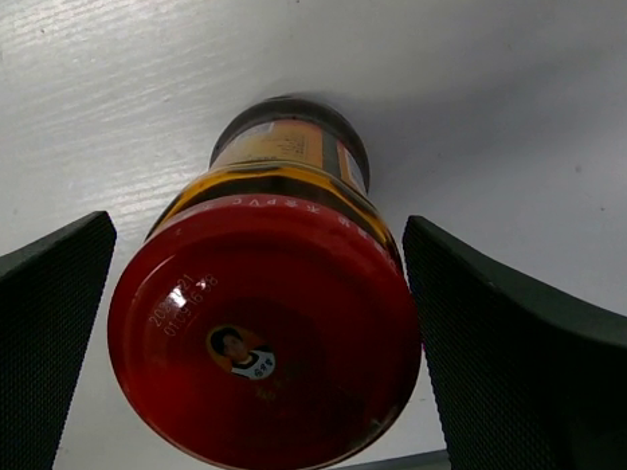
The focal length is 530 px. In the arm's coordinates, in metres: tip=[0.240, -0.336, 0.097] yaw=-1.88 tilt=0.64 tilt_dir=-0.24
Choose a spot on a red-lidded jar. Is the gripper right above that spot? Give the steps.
Red-lidded jar: at (265, 352)
Where the gripper would land: (255, 222)
Offset right in the picture ≈ 0.007 m
Offset up in the picture ≈ -0.007 m
Picture right, in the arm's axes = (cos(yaw), sin(yaw)) = (cos(-1.88), sin(-1.88)) = (-0.304, -0.953)
Picture up, in the arm's axes = (-sin(yaw), cos(yaw)) = (0.953, -0.304)
Move = offset right · picture right + offset up · picture up = 0.007 · (-0.304, -0.953) + (-0.007) · (0.953, -0.304) = (-0.009, -0.005) m
New position = tip + move = (0.240, -0.336) + (-0.009, -0.005) = (0.231, -0.341) m
Length of the move = √((-0.009)² + (-0.005)²) = 0.010 m
Lined up (within 0.02 m)? 0.010 < 0.02, so yes
